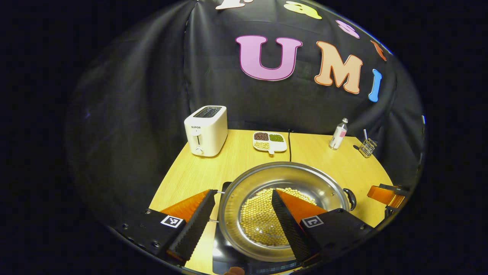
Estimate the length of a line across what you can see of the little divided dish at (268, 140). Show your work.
Physical span ≈ 15.2 cm
Edges: (252, 142), (285, 144)
Span in the image = sqrt((285 - 252)^2 + (144 - 142)^2) = 33 px
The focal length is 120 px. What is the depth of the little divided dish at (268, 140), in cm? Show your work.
Distance = focal length * physical span / span in the image = 120 * 15.2 / 33 = 55.3 cm
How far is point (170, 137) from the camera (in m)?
0.508
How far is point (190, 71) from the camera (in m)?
0.482
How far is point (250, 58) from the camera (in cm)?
45.3
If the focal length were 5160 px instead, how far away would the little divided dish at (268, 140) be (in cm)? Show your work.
Distance = focal length * physical span / span in the image = 5160 * 15.2 / 33 = 2376.7 cm
